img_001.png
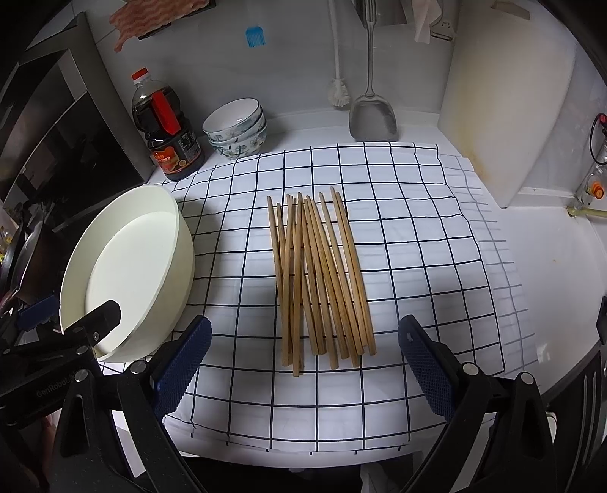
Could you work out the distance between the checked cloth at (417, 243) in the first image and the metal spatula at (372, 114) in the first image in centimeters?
25.1
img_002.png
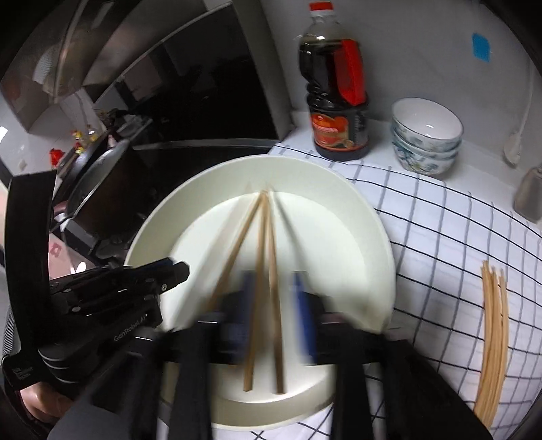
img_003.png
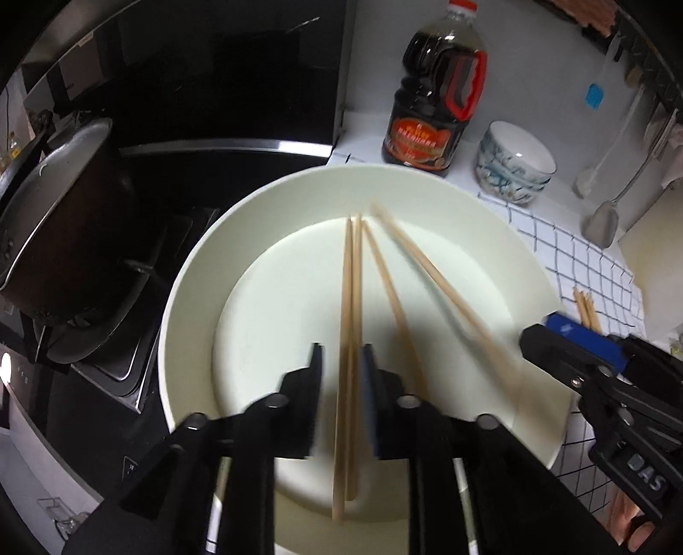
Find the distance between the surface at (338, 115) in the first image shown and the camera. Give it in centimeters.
43.6
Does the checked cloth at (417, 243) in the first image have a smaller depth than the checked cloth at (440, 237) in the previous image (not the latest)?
no
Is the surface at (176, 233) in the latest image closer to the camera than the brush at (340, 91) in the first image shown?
yes
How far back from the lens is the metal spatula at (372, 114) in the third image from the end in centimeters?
35.3
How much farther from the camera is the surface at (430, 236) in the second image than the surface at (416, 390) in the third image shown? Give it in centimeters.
3.6
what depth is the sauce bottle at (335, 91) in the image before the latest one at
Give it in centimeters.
23.5
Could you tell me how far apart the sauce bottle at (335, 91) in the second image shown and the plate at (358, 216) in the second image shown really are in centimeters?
18.7
